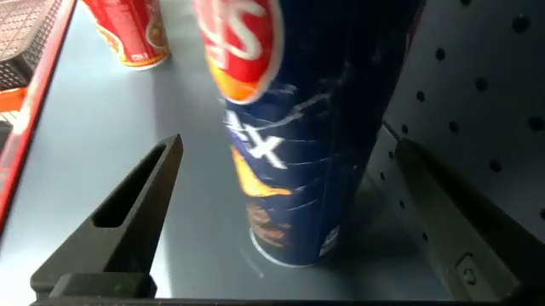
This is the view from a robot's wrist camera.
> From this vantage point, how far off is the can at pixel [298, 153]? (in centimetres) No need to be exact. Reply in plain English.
In this image, the depth of the can at pixel [298, 153] is roughly 9 cm.
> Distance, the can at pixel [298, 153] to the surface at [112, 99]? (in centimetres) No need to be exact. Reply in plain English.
The real-world distance between the can at pixel [298, 153] and the surface at [112, 99] is approximately 32 cm.
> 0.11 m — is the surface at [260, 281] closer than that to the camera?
No
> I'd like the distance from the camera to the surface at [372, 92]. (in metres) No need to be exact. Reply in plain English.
Relative to the camera, the surface at [372, 92] sits at a depth of 0.08 m.
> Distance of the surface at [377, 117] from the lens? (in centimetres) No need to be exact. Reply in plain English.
Looking through the camera, the surface at [377, 117] is about 9 cm away.
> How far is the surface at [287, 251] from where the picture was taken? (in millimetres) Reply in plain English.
The distance between the lens and the surface at [287, 251] is 163 mm.
